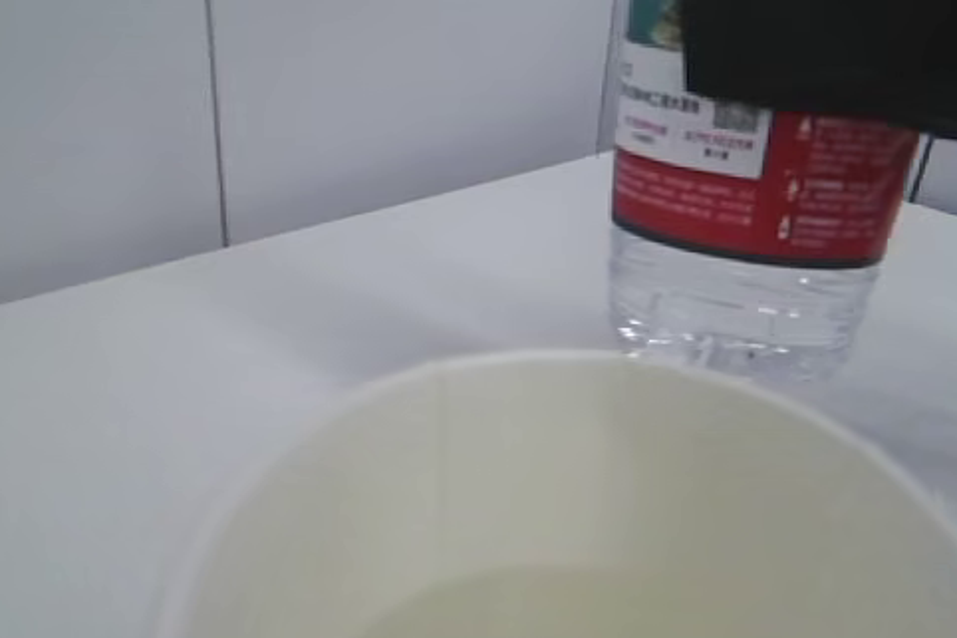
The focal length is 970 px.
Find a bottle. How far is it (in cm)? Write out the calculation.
Position in the image: (755, 217)
Edges: (615, 169), (890, 230)
Apparent size = sqrt((890 - 615)^2 + (230 - 169)^2) = 282 px
Physical size: about 6.5 cm
Distance = focal length * physical size / apparent size = 970 * 6.5 / 282 = 22.4 cm
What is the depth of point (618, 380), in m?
0.11
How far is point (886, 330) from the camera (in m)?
0.44
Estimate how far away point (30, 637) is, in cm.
21.0
